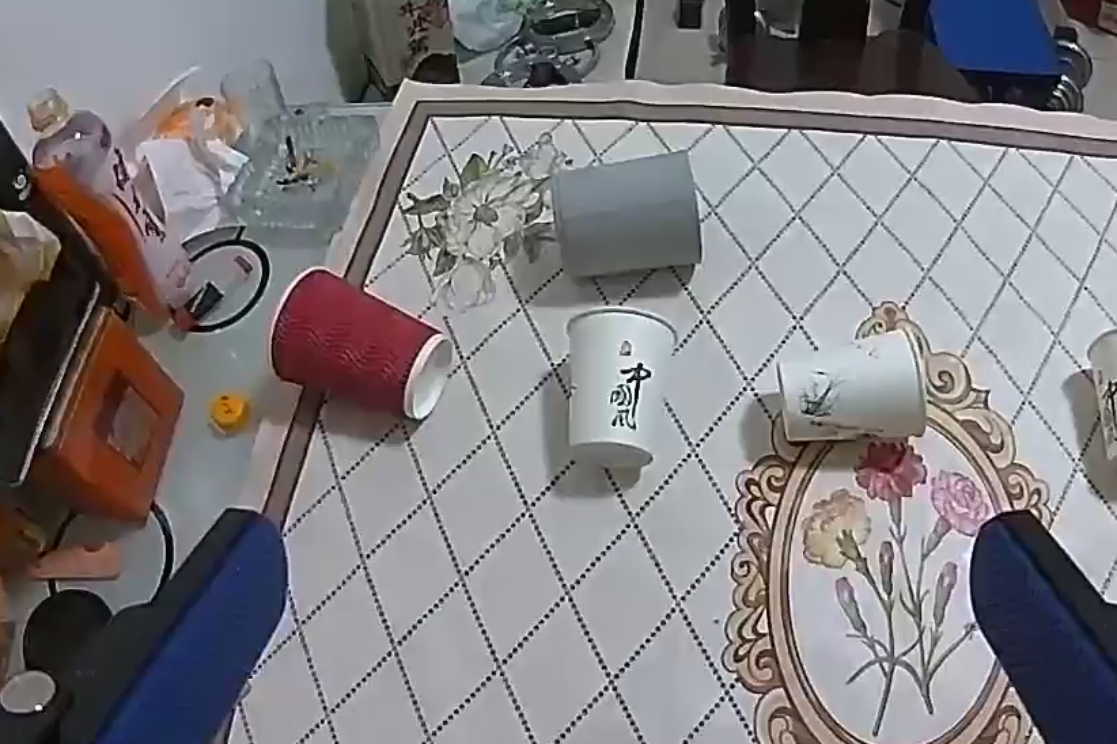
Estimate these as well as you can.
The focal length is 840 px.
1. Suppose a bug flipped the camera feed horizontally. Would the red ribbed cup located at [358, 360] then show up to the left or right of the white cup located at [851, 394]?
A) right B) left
A
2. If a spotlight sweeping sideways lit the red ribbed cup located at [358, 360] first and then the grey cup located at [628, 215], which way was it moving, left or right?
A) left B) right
B
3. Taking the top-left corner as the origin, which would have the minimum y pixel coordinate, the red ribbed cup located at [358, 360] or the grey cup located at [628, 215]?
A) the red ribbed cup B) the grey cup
B
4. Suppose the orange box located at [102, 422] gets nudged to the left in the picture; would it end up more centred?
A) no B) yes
A
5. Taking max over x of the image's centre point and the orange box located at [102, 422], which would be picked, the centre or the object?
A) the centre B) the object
A
